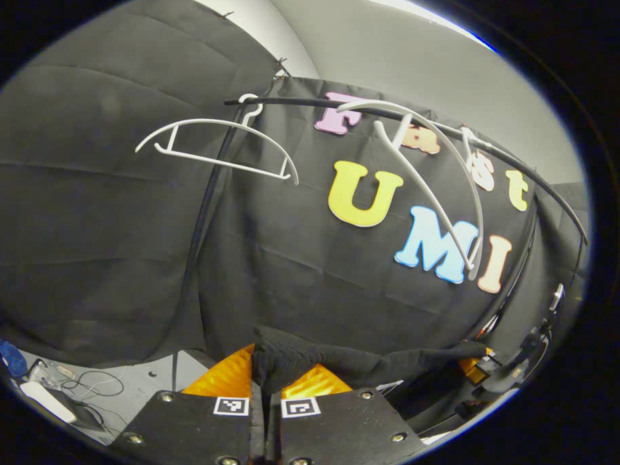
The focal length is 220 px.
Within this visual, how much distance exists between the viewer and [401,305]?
84.8cm

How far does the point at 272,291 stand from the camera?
97.1 centimetres

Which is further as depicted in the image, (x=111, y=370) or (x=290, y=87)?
(x=290, y=87)

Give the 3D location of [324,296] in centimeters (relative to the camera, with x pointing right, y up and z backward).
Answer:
(7.4, -31.7, -92.2)

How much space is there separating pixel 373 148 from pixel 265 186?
0.600m

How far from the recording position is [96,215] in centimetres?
50.1

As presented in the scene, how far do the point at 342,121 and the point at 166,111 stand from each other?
2.924 feet

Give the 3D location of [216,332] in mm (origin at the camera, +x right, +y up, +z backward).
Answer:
(-491, -641, -1008)

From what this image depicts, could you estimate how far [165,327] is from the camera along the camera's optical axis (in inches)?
35.17

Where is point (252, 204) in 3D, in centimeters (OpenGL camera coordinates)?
(-27.3, 15.5, -101.5)

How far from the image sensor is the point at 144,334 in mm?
765

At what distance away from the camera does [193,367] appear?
34.87 inches

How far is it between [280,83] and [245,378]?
1595 millimetres

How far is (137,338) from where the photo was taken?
0.725m

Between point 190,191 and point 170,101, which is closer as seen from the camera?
point 170,101

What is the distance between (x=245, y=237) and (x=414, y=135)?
43.59 inches

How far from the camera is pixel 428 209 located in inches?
35.56

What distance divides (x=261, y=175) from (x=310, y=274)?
59.2 centimetres

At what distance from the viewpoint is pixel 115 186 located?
54.3 cm

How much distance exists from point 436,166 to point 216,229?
1.212 meters

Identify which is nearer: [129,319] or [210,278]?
[129,319]
